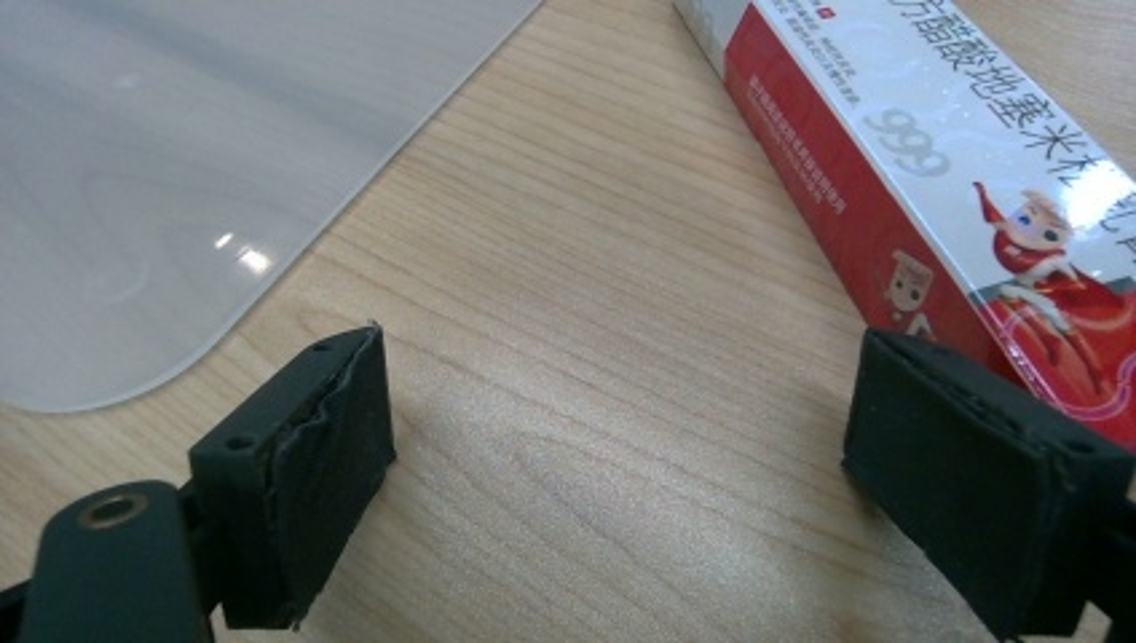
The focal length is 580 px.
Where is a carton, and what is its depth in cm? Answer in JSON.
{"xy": [965, 172], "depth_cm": 10.0}
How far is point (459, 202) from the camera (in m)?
0.129
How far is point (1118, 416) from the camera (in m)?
0.078
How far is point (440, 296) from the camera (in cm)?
11.7
